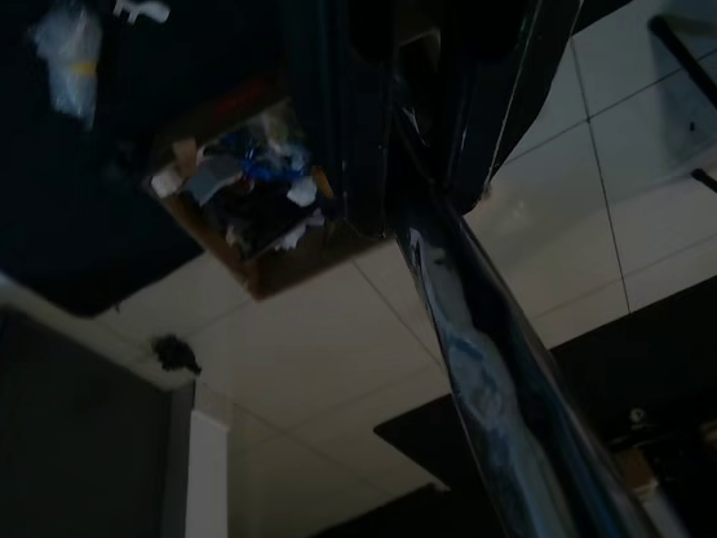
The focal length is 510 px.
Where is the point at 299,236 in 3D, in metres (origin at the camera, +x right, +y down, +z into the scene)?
(-0.086, -0.046, 0.726)

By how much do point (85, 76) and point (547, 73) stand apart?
24.27 inches

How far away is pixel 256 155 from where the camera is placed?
62.1cm

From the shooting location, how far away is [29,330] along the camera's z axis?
37.09 inches

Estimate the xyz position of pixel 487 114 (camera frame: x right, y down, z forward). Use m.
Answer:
(0.018, -0.022, 0.073)

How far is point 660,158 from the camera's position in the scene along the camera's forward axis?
947 mm

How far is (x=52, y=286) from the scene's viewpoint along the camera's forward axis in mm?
869

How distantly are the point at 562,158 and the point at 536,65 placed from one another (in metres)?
0.910

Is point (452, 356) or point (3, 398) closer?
point (452, 356)

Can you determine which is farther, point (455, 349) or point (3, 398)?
point (3, 398)

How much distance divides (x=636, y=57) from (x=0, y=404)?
3.885ft

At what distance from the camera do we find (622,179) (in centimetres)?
95.5

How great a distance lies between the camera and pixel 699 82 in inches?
31.23

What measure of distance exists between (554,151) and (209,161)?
593 millimetres

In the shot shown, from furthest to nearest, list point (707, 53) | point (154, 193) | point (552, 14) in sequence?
point (707, 53)
point (154, 193)
point (552, 14)

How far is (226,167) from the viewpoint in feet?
1.990

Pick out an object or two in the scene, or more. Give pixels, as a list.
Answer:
- pole (487, 384)

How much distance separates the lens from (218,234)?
2.219 feet
